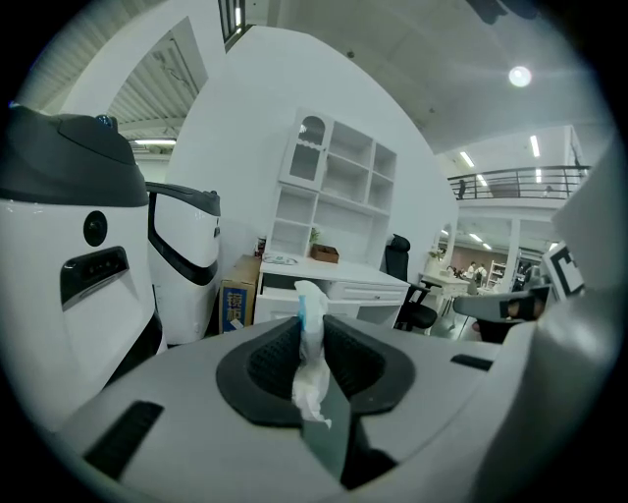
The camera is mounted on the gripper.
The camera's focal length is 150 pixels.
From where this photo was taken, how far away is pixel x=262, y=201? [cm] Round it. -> Close to 114 cm.
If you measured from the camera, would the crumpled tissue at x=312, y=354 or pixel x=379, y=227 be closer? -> I'd say the crumpled tissue at x=312, y=354.
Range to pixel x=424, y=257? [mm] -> 1786 mm or so.
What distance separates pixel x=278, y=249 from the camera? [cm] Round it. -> Around 122 cm.
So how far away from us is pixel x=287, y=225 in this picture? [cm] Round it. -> The camera is 122 cm from pixel x=287, y=225.
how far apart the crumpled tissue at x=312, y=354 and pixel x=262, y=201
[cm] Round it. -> They're about 121 cm apart.
